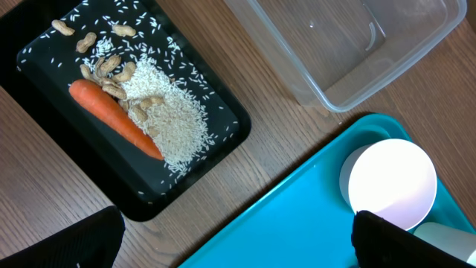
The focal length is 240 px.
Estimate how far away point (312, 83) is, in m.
0.23
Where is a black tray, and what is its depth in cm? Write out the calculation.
Pixel: (121, 170)
Opposite edges: (53, 138), (179, 31)
Apparent span = √((179 - 53)² + (138 - 31)²) = 165 px
Real span ≈ 19.5 cm
Distance = focal length · real span / apparent span = 240 · 19.5 / 165 = 28.4 cm
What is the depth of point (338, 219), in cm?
34.2
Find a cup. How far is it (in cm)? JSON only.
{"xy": [387, 179], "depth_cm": 33.2}
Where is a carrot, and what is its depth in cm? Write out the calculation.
Pixel: (93, 99)
Opposite edges: (74, 82), (160, 159)
Apparent span = √((160 - 74)² + (159 - 82)²) = 115 px
Real span ≈ 13.3 cm
Distance = focal length · real span / apparent span = 240 · 13.3 / 115 = 27.8 cm
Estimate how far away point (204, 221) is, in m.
0.33
